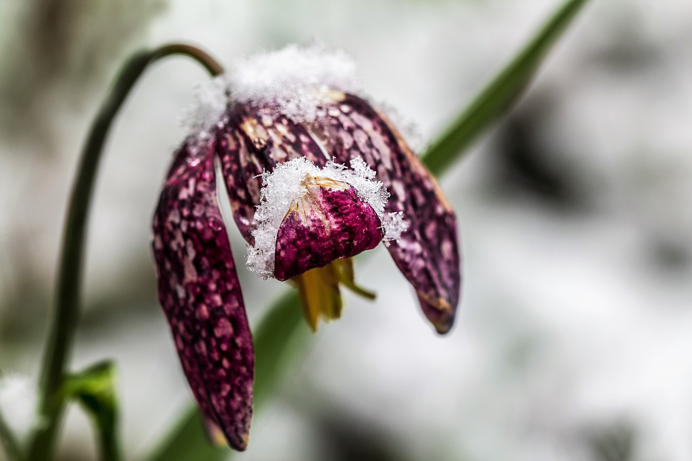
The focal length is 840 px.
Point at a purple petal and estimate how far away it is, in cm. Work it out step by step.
Pixel: (205, 294)
Endpoints: (178, 153), (234, 448)
Apparent size = √((234 - 178)² + (448 - 153)²) = 300 px
True size ≈ 3.2 cm
Depth = focal length · true size / apparent size = 840 · 3.2 / 300 = 9.0 cm
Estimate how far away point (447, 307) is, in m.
0.096
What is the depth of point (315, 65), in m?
0.100
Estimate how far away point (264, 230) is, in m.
0.085
